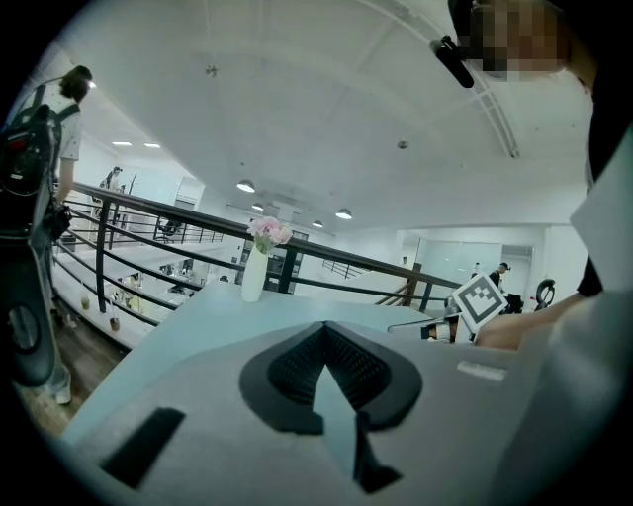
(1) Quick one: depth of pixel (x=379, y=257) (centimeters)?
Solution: 472.8 centimeters
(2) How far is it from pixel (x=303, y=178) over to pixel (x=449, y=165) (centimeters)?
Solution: 423.9 centimeters
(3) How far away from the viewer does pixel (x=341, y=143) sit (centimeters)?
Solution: 304.7 centimeters
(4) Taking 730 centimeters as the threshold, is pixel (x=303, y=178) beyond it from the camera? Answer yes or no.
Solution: no
